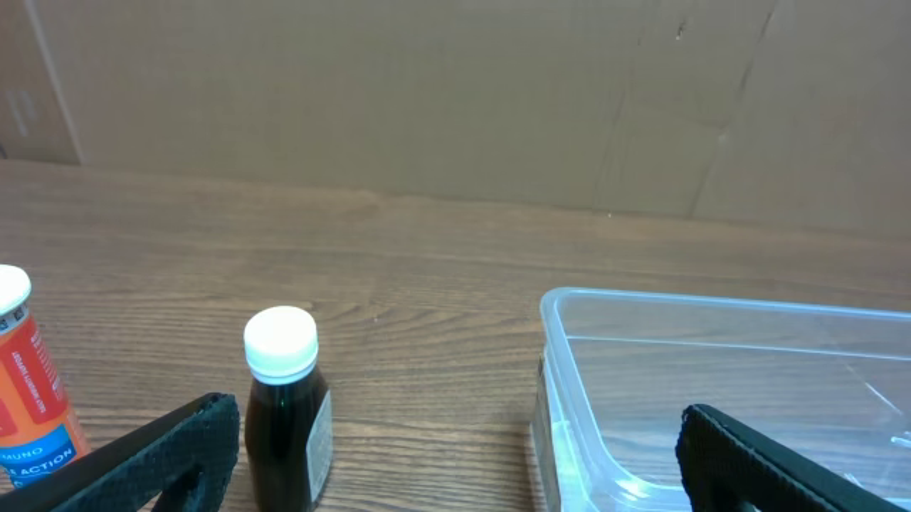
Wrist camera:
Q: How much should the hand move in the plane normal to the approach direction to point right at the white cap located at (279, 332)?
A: Left: 77 millimetres / down: 45 millimetres
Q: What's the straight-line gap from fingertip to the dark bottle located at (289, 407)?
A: 130 millimetres
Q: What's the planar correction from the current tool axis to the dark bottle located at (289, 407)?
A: Left: 72 millimetres / down: 74 millimetres
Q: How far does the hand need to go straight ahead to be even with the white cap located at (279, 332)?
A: 95 millimetres
